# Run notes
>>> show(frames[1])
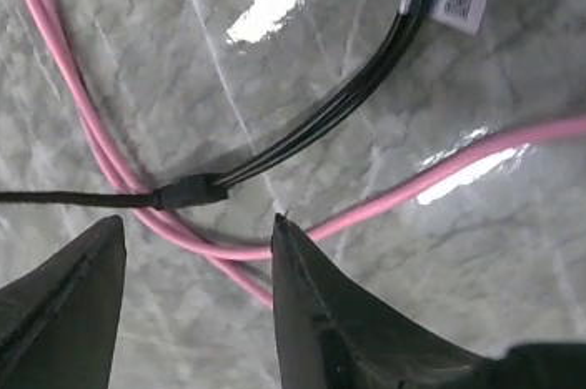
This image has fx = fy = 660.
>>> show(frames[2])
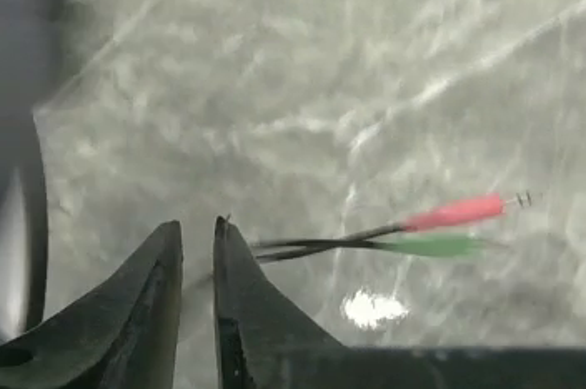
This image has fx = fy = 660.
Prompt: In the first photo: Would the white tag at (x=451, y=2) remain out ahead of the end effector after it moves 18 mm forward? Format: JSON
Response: {"answer": true}

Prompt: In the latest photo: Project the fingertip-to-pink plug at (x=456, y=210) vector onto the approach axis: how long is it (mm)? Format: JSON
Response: {"answer_mm": 96}

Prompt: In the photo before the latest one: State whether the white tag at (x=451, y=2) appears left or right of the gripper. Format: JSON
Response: {"answer": "right"}

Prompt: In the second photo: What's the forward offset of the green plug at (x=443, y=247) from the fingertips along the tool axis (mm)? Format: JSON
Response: {"answer_mm": 81}

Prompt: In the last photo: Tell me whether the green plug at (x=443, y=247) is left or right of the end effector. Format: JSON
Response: {"answer": "right"}

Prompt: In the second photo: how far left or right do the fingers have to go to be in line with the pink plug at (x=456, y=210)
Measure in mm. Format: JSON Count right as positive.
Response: {"right_mm": 116}

